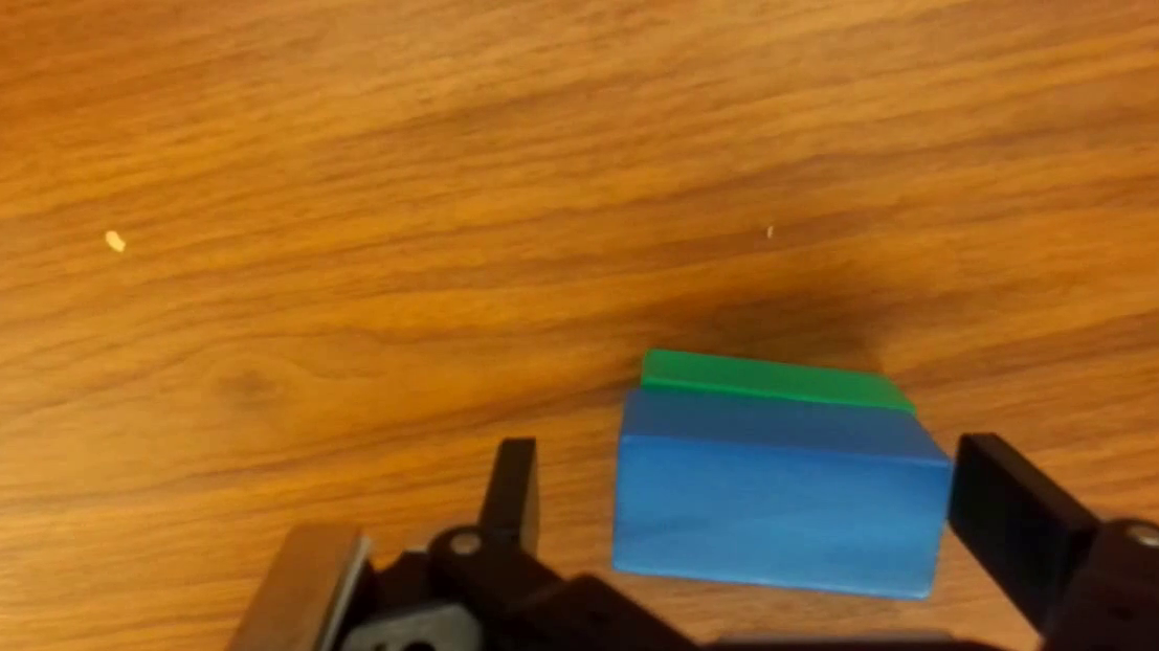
Input: Planning a pinch grasp on the blue block located at (782, 513): how wide is it? Tell me briefly.
Output: Looks like 40 millimeters.
Input: Need depth of the blue block located at (782, 513) from the camera. Tell me briefly.
Output: Looks like 153 millimeters.
Input: Work out how long the blue block located at (782, 513) is. Tell me briefly.
Output: It's about 64 millimeters long.
